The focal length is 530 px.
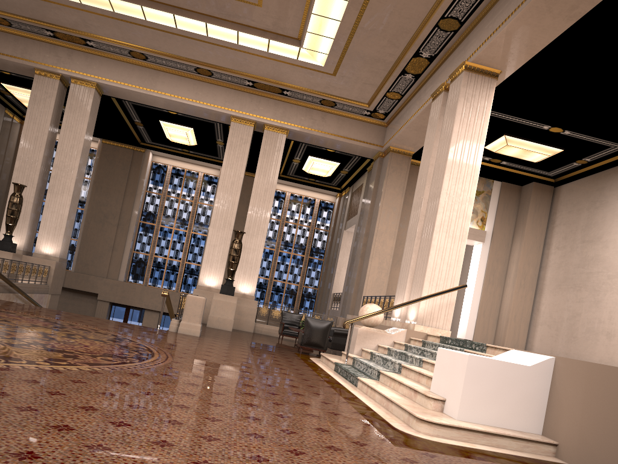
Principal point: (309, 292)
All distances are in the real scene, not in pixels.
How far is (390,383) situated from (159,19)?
11.1m

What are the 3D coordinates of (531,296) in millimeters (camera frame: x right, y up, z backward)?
(7040, -121, -16786)

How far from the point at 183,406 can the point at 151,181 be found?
20577 mm

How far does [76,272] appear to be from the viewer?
71.1 ft

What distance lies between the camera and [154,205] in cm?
2308

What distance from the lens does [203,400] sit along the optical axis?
4578 mm

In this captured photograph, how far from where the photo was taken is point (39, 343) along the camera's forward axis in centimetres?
598

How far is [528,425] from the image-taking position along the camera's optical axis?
5.41 m

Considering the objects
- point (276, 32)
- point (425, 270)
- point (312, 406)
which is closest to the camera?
point (312, 406)

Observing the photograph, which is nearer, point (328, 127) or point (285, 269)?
point (328, 127)

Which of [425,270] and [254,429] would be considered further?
[425,270]

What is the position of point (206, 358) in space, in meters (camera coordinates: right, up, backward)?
(-1.45, -0.93, -7.53)

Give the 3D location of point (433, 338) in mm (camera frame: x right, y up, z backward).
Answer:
(2333, -855, -10001)

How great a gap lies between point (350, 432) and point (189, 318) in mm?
6998

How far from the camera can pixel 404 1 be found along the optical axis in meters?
10.5

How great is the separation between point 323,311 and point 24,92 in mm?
13461

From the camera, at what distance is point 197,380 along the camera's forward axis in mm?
5507

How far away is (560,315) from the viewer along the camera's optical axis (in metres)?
15.4

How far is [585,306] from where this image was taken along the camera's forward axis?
14370mm

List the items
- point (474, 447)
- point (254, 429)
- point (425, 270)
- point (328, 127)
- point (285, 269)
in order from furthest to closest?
point (285, 269)
point (328, 127)
point (425, 270)
point (474, 447)
point (254, 429)

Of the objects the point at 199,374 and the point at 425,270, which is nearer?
the point at 199,374

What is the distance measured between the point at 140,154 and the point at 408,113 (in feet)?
41.7

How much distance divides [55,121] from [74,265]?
7.64m
